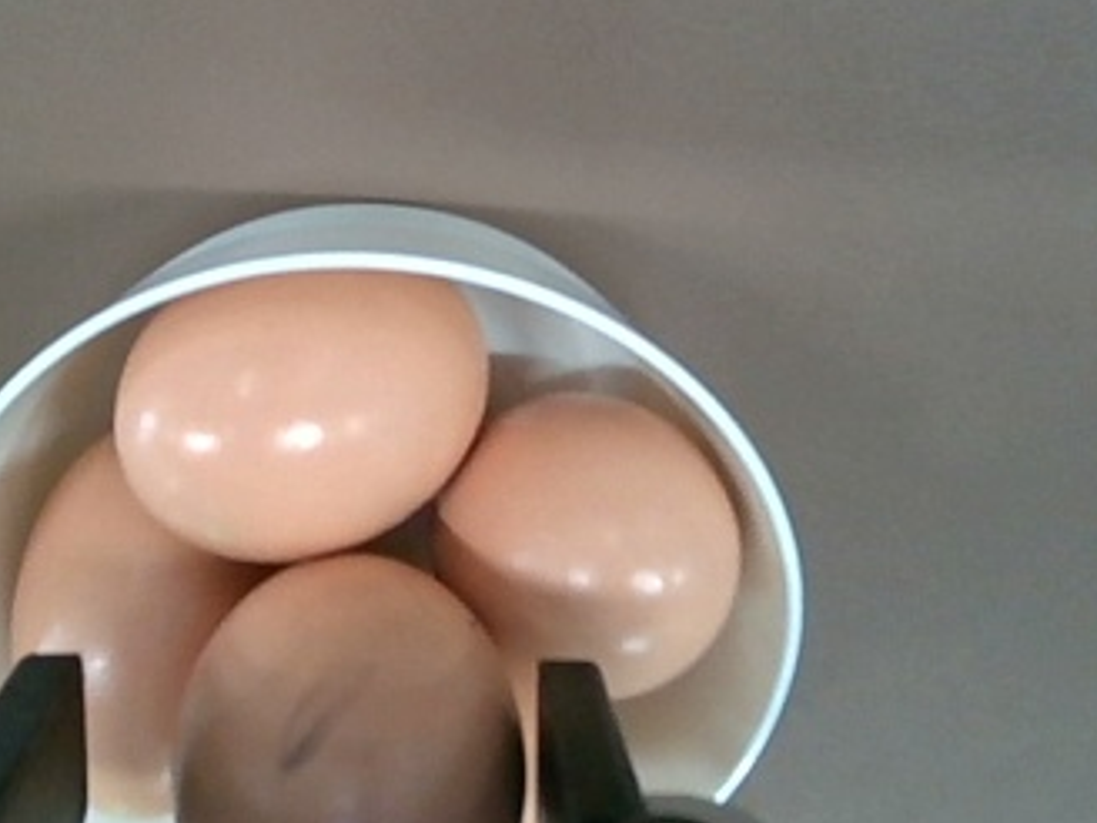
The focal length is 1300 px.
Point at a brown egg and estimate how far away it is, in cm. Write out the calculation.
Location: (346, 730)
Edge pixels: (178, 779), (520, 779)
Size in pixels = 520 - 178 = 342 px
True size ~ 3.8 cm
Distance = focal length * true size / size in pixels = 1300 * 3.8 / 342 = 14.4 cm
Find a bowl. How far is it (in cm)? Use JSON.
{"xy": [697, 734], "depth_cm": 18.1}
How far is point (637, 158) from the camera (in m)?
0.193
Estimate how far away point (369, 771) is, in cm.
13.5
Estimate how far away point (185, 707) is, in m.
0.151
